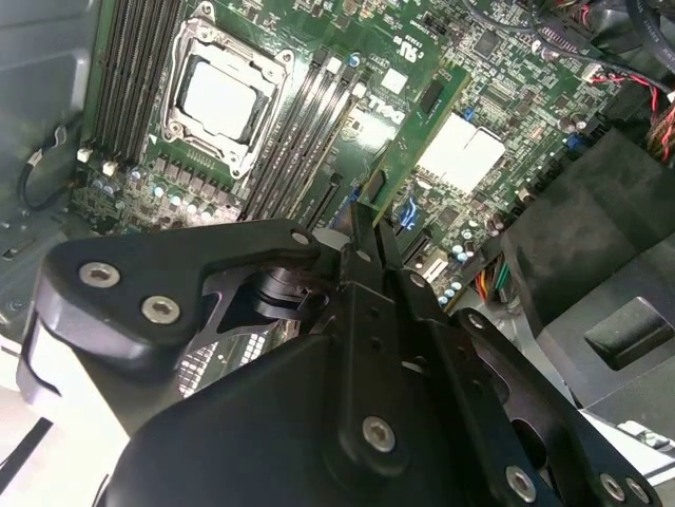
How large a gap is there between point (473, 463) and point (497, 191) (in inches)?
10.22

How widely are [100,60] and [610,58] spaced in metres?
0.325

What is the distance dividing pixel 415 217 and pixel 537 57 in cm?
12.9

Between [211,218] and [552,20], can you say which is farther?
[211,218]

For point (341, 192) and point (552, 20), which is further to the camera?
point (341, 192)

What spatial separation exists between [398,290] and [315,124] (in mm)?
191

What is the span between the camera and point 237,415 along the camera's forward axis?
65mm

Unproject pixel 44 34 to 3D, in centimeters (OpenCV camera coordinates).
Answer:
(-16.6, -12.3, 23.5)

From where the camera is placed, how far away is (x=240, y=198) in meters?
0.331

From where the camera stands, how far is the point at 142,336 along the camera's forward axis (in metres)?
0.067

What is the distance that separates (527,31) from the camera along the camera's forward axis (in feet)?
0.782

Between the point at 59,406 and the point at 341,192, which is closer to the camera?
the point at 59,406

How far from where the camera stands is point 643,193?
198mm

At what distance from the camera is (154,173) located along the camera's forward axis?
0.329 meters

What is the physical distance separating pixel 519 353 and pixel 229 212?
27.0 cm

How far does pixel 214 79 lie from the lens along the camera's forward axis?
0.899 ft

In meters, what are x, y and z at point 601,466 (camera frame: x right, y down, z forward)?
(0.054, 0.044, 0.085)

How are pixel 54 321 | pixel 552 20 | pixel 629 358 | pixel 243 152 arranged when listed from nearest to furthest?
pixel 54 321
pixel 629 358
pixel 552 20
pixel 243 152

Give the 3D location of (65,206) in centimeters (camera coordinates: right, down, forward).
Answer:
(-23.0, -3.7, 35.2)

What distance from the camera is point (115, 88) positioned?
0.290 metres

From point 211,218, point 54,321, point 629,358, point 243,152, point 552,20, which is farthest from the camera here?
point 211,218

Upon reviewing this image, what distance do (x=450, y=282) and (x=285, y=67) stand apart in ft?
0.675

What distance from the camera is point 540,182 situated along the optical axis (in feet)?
0.929
